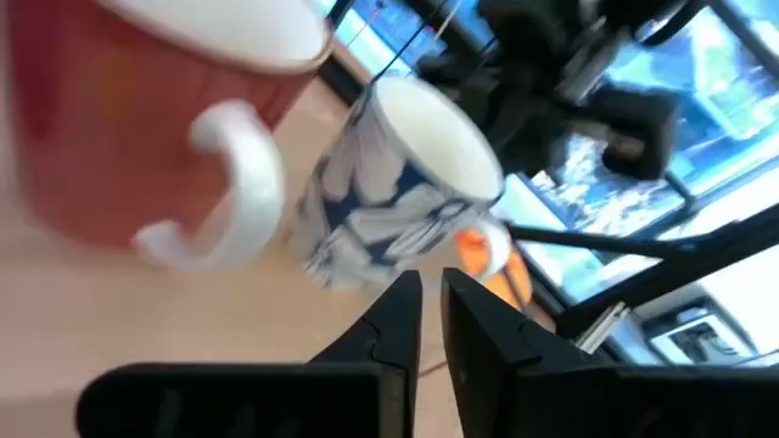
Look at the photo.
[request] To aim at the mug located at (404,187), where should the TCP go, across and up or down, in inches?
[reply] left by 0.2 inches and up by 0.6 inches
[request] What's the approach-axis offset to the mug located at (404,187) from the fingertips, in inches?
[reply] 2.3 inches
